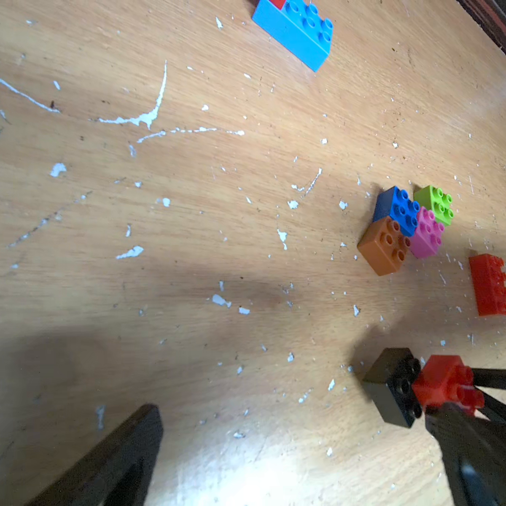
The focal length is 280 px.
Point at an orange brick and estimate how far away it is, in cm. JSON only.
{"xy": [382, 246], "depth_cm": 21.8}
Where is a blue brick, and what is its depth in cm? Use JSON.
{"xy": [394, 204], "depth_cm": 23.8}
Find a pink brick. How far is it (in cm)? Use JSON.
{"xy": [427, 241], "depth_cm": 25.4}
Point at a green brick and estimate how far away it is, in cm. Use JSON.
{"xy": [430, 195], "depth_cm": 27.7}
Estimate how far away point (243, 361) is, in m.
0.156
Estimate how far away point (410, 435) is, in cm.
21.6
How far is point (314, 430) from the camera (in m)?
0.172
